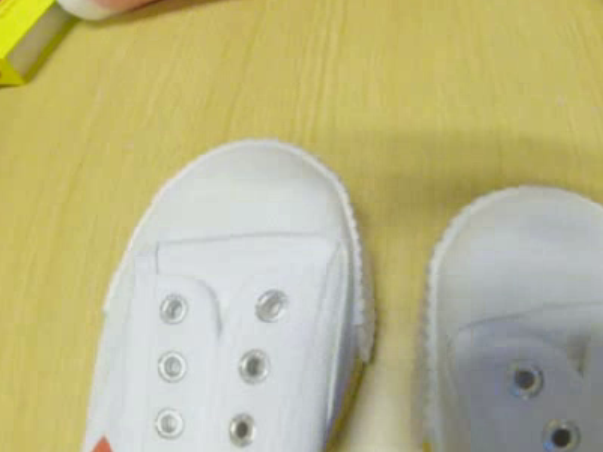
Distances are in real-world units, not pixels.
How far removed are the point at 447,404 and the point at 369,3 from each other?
0.244 m

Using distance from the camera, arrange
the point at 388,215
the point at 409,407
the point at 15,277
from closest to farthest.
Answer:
the point at 409,407 < the point at 388,215 < the point at 15,277

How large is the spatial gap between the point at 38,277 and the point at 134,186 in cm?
6.7

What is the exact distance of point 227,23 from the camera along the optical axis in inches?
10.59

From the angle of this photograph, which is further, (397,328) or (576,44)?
(576,44)

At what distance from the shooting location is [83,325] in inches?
7.31

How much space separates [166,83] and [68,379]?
0.184 m

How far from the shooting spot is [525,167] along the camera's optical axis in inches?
6.98

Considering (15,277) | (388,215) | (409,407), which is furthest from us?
(15,277)

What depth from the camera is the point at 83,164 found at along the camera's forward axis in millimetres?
238

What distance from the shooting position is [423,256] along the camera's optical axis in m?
0.166

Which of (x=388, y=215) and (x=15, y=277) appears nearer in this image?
(x=388, y=215)

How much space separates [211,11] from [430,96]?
0.535 feet

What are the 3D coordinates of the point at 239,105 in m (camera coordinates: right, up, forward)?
(-0.028, 0.068, 0.228)

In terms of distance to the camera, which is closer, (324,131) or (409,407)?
(409,407)

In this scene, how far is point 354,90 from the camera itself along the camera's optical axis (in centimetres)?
21.6

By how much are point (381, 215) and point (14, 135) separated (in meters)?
0.241

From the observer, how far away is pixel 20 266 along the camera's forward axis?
0.214 m

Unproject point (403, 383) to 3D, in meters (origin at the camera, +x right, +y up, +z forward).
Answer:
(0.033, -0.056, 0.144)

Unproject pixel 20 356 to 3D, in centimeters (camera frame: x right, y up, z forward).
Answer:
(-12.8, -6.1, 18.6)

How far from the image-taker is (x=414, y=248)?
16.8 centimetres

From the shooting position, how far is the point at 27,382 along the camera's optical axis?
0.178m

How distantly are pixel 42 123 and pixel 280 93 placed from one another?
0.154 metres
